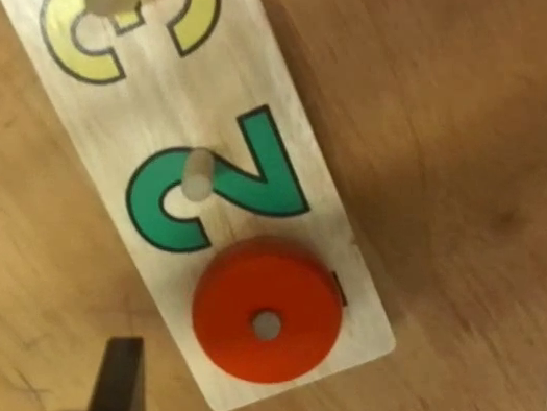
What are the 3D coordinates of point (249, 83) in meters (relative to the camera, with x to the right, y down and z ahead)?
(-0.006, -0.029, 0.186)

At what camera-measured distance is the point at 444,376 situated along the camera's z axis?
0.705 ft

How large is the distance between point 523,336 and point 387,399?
41 mm

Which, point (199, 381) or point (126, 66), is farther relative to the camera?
point (199, 381)

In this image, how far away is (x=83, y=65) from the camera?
7.29 inches

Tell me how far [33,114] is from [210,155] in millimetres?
46

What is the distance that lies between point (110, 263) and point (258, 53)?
0.07m

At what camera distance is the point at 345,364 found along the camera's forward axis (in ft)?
0.68

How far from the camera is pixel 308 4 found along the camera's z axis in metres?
0.18

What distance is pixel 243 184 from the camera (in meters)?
0.19

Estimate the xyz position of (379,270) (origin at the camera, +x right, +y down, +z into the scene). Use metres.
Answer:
(0.028, 0.017, 0.205)

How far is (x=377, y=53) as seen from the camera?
18.9cm

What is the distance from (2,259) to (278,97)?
3.36 inches

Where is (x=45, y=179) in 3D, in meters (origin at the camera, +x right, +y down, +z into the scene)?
(-0.059, -0.007, 0.194)

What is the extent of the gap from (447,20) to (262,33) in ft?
0.14

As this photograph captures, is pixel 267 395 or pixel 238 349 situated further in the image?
pixel 267 395

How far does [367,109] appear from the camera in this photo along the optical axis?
0.19 m

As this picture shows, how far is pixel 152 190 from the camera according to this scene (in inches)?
7.64

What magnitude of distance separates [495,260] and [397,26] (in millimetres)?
66

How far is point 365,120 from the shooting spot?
0.19 metres

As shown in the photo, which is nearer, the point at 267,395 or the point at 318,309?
the point at 318,309
